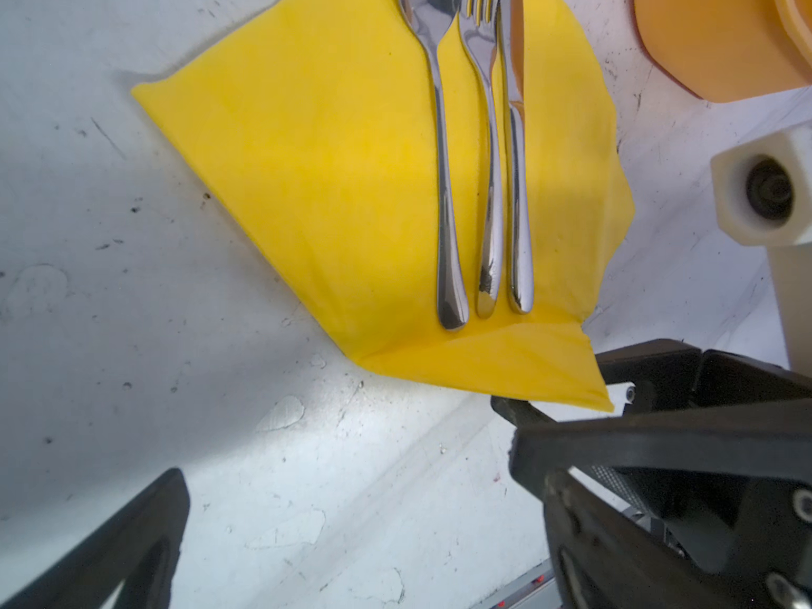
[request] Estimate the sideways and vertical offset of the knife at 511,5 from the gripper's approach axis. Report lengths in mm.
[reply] right 70 mm / up 125 mm
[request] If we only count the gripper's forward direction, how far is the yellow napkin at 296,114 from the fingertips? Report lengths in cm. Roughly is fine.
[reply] 8 cm
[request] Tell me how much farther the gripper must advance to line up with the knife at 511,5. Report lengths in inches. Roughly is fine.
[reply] 6 in
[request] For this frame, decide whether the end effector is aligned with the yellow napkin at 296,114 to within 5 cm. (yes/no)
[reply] no
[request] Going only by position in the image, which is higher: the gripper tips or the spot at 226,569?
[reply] the gripper tips
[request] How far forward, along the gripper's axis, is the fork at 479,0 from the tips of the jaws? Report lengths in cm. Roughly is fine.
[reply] 14 cm
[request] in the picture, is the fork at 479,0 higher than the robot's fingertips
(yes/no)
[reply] yes
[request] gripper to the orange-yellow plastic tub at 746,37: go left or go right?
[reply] right
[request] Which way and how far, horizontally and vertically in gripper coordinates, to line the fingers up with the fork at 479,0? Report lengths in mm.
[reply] right 52 mm / up 125 mm
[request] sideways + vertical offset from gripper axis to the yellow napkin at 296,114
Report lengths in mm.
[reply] left 25 mm / up 83 mm
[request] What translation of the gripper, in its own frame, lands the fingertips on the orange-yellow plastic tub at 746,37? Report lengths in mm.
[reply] right 198 mm / up 114 mm / forward 156 mm
